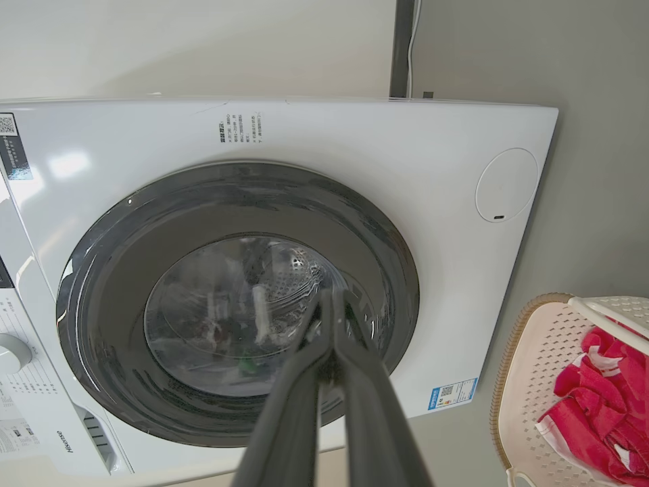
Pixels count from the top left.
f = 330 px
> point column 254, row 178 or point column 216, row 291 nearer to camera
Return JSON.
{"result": "point column 254, row 178"}
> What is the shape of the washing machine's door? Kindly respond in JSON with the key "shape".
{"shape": "round"}
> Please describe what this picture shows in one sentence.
A dark two-fingered gripper extends in front of a white front-loading washing machine, shown sideways, with a pale basket of red and white fabric beside it.
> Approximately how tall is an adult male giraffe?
An adult male giraffe is typically about five to six metres tall.
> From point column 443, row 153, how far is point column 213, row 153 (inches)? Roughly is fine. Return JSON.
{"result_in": 11}
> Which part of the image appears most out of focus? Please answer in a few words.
The gripper in the foreground
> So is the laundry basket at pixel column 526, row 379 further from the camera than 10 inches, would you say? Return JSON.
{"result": true}
